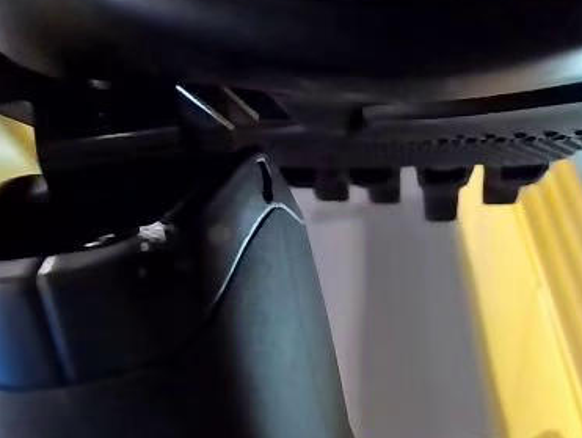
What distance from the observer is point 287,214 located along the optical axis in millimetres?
81

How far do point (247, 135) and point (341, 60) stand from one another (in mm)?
24

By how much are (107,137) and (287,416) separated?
47 mm

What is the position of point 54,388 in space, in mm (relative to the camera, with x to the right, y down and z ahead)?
(-27, 19, 58)

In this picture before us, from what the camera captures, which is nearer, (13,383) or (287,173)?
(13,383)

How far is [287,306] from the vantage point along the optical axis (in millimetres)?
74

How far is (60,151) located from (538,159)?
0.07 metres

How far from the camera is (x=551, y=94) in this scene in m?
0.06

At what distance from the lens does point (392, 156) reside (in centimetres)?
7.9

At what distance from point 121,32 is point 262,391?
4.8cm

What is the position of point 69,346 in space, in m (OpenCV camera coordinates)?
(-0.024, 0.014, 0.056)

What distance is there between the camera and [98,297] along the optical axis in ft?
0.18

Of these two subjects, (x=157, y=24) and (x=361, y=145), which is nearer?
(x=157, y=24)

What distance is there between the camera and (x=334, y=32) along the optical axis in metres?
0.05

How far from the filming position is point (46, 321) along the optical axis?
0.184 ft

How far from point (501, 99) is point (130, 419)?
61 mm

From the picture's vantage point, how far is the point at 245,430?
64mm

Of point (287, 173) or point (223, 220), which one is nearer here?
point (223, 220)

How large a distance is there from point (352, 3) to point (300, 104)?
0.048 ft

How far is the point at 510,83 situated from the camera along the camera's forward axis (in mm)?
52

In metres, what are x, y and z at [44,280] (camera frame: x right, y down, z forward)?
(-0.026, 0.007, 0.055)
